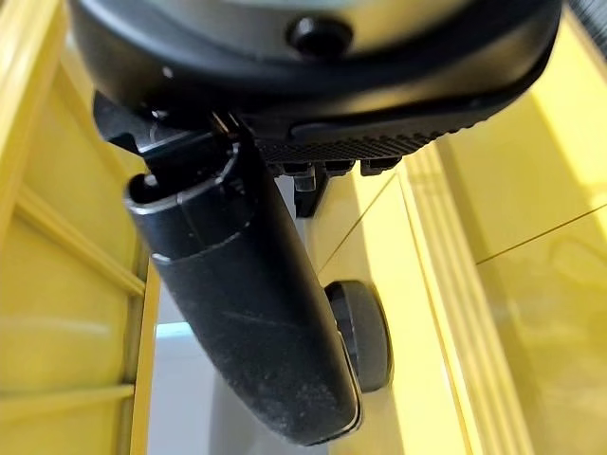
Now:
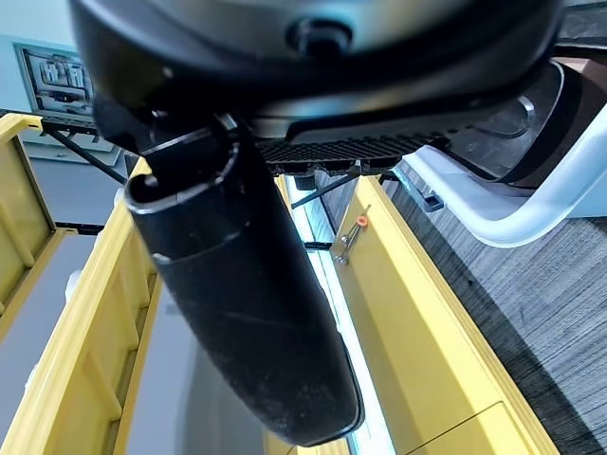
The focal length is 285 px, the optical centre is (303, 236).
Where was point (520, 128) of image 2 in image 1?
out of view
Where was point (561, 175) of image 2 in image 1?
out of view
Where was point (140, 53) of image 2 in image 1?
on the gripper
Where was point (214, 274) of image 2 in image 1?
on the gripper
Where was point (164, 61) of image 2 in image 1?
on the gripper
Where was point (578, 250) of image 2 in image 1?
out of view
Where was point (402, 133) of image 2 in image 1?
on the gripper
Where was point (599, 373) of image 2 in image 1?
out of view
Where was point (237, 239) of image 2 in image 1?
on the gripper
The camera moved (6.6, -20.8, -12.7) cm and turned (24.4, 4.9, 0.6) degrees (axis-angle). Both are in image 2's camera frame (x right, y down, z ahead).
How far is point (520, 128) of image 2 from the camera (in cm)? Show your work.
Match in image 1: out of view, so can't triangulate
Estimated depth ≈ 35.4 cm
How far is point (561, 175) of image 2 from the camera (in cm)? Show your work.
Match in image 1: out of view, so can't triangulate
Estimated depth ≈ 27.3 cm
